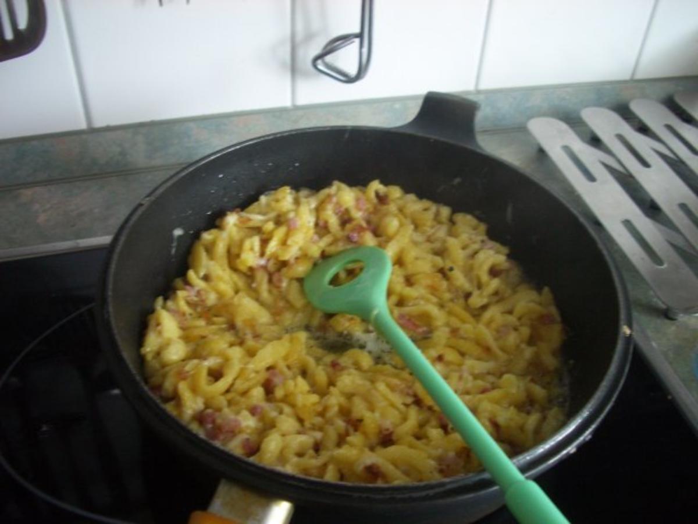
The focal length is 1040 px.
**1100 mm: is the cooked pasta at column 355, row 390 farther than that from the camera? (Y/N)**
N.

**340 mm: is point column 527, row 312 farther than that from the camera? (Y/N)**
Y.

**1000 mm: is the frying pan handle at column 446, row 119 farther than that from the camera? (Y/N)**
N.

**1000 mm: is the silicone spoon head at column 353, row 290 farther than that from the camera? (Y/N)**
N.

**1300 mm: is point column 322, row 370 farther than that from the camera? (Y/N)**
N.

**300 mm: is point column 61, row 147 farther than that from the camera? (Y/N)**
Y.

**Point column 251, row 80: less than 1400 mm from camera? (Y/N)**
Y.

**What's the length of the vector from the frying pan handle at column 446, row 119 to the cooked pasta at column 355, row 390?**
178 mm.

